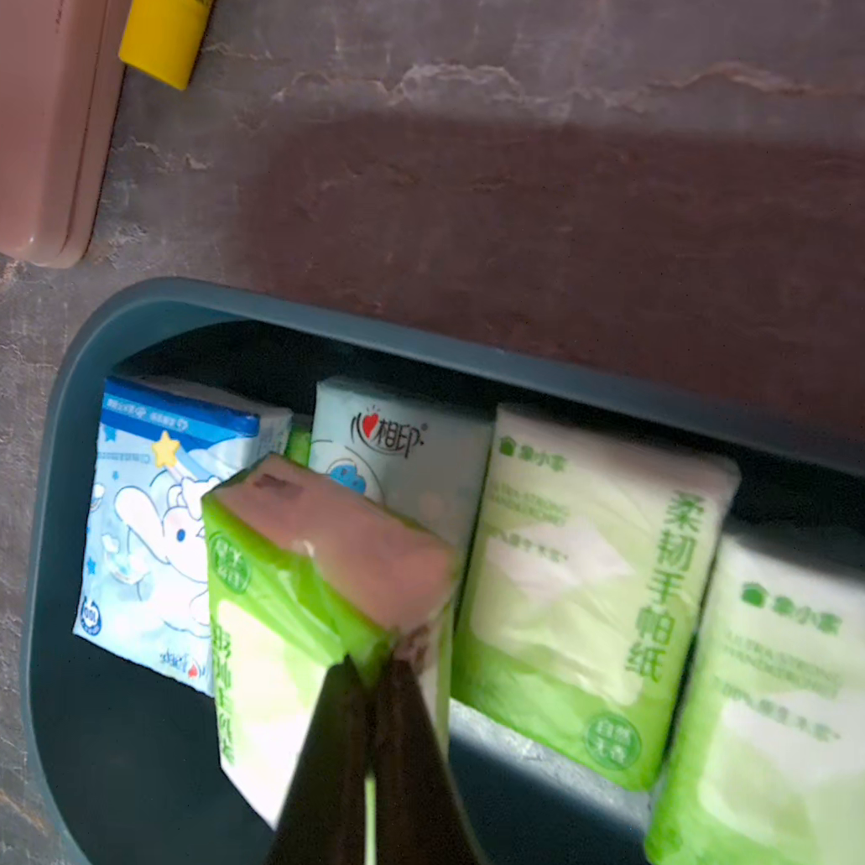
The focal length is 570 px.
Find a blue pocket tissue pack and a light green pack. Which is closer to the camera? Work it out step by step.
Blue pocket tissue pack: pixel (178, 433), depth ≈ 15.1 cm
Light green pack: pixel (603, 513), depth ≈ 12.8 cm
Depths: 12.8 < 15.1
Answer: light green pack
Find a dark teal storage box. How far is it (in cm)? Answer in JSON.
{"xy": [144, 803], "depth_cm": 17.8}
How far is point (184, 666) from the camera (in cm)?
15.2
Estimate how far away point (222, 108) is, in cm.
21.7
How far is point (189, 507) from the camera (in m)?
0.149
